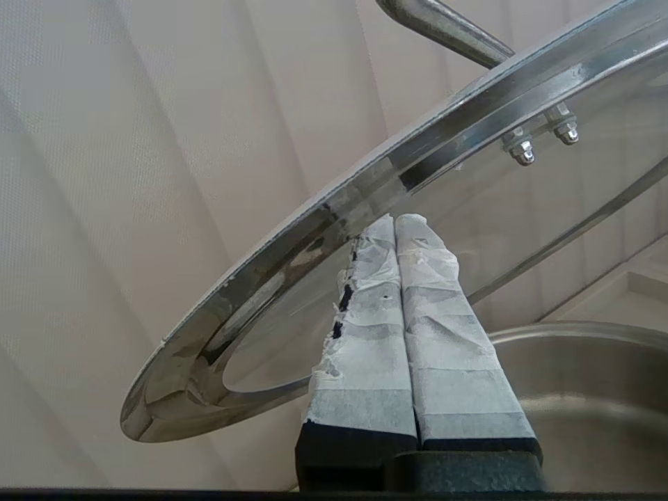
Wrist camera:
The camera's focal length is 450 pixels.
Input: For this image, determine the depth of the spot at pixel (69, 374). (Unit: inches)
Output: 12.2 inches
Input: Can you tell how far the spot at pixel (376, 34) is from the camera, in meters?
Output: 0.336 meters
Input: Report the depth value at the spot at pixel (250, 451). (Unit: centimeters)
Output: 39.6 centimeters
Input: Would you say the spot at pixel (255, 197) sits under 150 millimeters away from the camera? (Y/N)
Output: N
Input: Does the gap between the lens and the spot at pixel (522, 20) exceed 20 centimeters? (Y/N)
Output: Y
